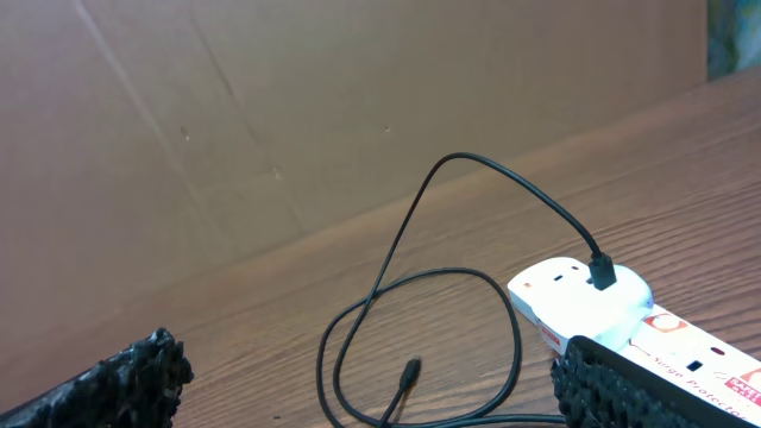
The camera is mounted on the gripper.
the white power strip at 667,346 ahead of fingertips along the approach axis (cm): 10
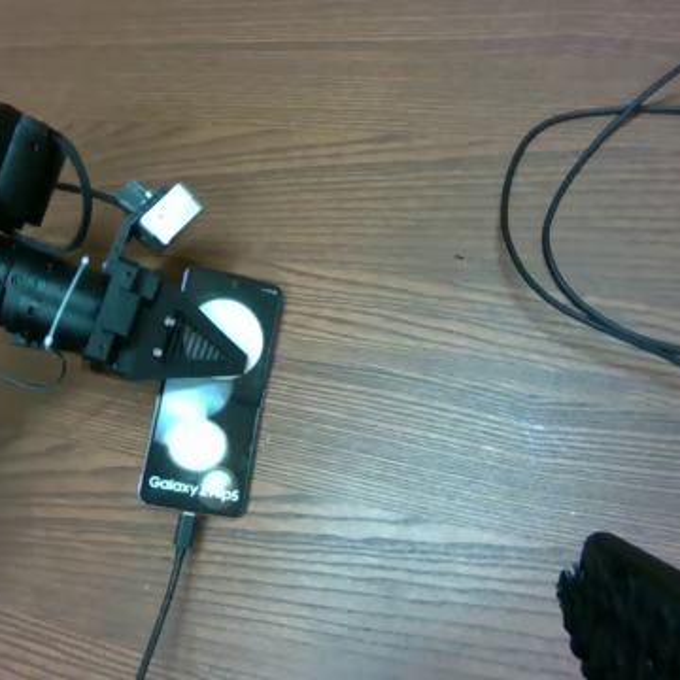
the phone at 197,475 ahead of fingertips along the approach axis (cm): 26
